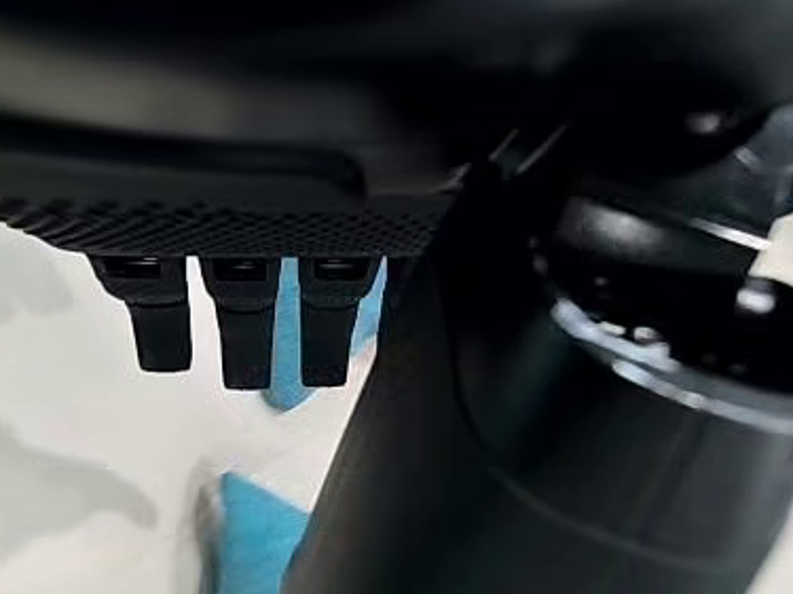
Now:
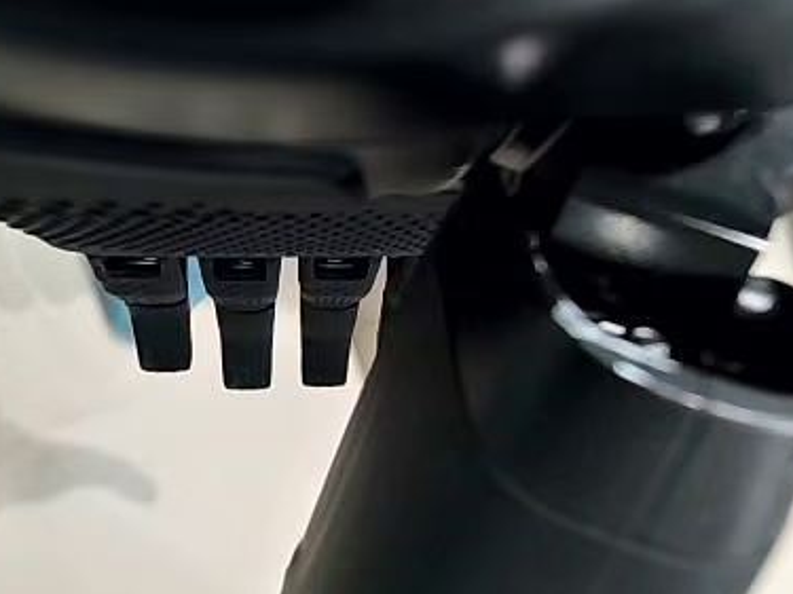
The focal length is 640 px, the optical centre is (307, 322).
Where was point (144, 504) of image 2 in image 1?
hidden
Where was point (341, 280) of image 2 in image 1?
on the gripper
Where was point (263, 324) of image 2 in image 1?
on the gripper
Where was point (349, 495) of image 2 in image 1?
on the gripper
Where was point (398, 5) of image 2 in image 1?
on the gripper
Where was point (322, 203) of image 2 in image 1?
on the gripper
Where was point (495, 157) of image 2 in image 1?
on the gripper
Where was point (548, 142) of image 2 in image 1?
on the gripper
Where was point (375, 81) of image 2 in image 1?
on the gripper
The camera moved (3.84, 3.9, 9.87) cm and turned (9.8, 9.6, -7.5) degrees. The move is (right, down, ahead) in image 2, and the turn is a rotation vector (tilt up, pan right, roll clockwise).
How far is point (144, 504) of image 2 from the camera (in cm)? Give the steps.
In image 1: hidden, so can't triangulate
Depth by eye ≈ 24.7 cm
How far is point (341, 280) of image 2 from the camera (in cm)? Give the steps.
In image 1: it moves with the camera, so can't triangulate
Depth by eye ≈ 13.2 cm
